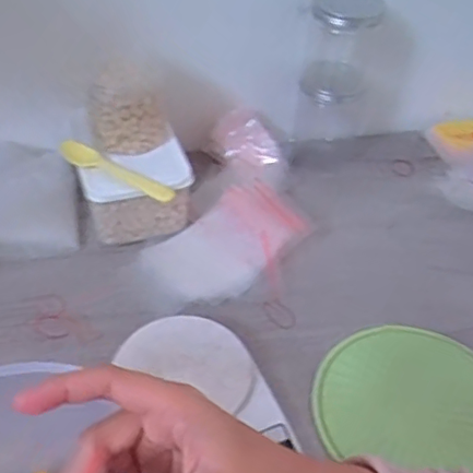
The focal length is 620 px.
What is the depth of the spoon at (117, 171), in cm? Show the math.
Edges: (59, 147), (175, 196)
Real size across the line of sight: about 14.7 cm
Size in pixels = sqrt((175 - 59)^2 + (196 - 147)^2) = 126 px
Distance = focal length * real size / size in pixels = 620 * 14.7 / 126 = 72.3 cm
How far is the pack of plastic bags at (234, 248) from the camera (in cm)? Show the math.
Edges: (163, 292), (286, 200)
Real size across the line of sight: about 18.8 cm
Size in pixels = sqrt((286 - 163)^2 + (292 - 200)^2) = 154 px
Distance = focal length * real size / size in pixels = 620 * 18.8 / 154 = 75.7 cm
